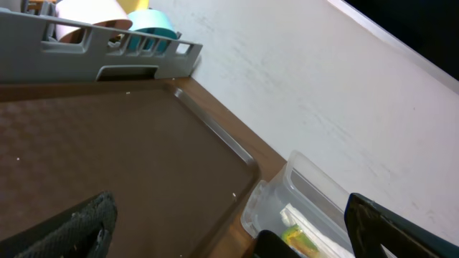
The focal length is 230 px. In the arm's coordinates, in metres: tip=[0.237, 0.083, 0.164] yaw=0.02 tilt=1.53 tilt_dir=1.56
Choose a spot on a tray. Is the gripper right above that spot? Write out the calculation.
Tray: at (120, 137)
Where the gripper would land: below the image
Offset right in the image ≈ -0.085 m
Offset up in the image ≈ 0.217 m
Image right, in the arm's axes = (cos(yaw), sin(yaw)) = (cos(0.02), sin(0.02)) = (1.000, 0.020)
Image up, in the arm's axes = (-sin(yaw), cos(yaw)) = (-0.020, 1.000)
Move = offset right * image right + offset up * image up = -0.085 * (1.000, 0.020) + 0.217 * (-0.020, 1.000) = (-0.089, 0.215) m
New position = tip + move = (0.237, 0.083) + (-0.089, 0.215) = (0.148, 0.298) m
Length of the move = sqrt((-0.089)^2 + 0.215^2) = 0.233 m
Lined up (within 0.02 m)? 0.233 >= 0.02, so no
